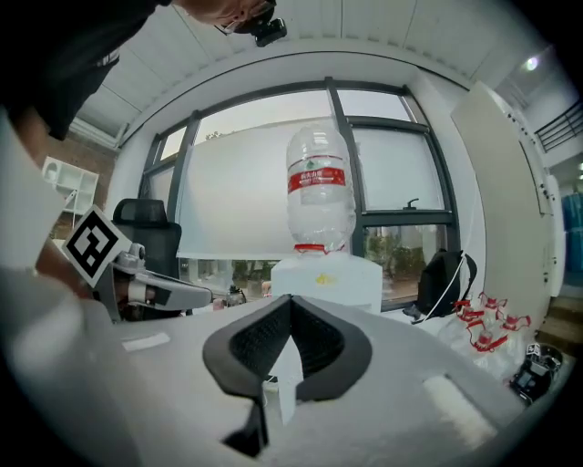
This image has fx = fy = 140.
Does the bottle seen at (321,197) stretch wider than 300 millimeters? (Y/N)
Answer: N
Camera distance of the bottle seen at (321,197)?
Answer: About 0.39 meters
